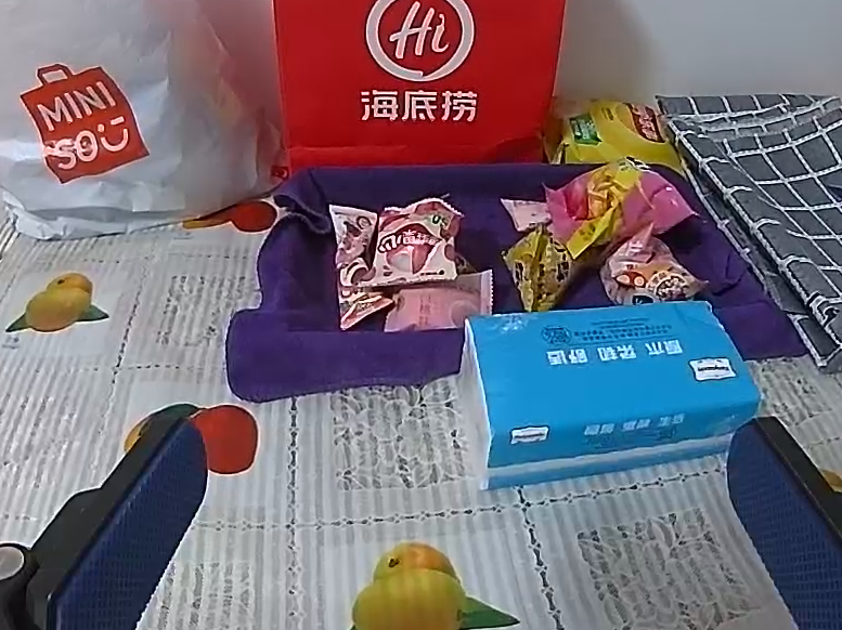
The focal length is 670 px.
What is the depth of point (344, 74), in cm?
52.0
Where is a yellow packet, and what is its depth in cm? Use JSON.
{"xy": [584, 132], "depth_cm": 61.2}
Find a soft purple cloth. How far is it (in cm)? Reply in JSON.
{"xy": [289, 346], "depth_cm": 38.3}
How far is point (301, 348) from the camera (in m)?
0.383
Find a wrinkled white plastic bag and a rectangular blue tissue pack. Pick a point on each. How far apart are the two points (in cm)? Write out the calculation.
Wrinkled white plastic bag: at (85, 73), depth ~ 42.4 cm
Rectangular blue tissue pack: at (614, 385), depth ~ 33.7 cm
Gap across the image ~ 41.1 cm
Depth gap = 42.4 - 33.7 = 8.7 cm
Straight-line distance = sqrt(gap across the image**2 + depth gap**2) = sqrt(41.1**2 + 8.7**2) = 42.0 cm
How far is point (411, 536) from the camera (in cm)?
32.0
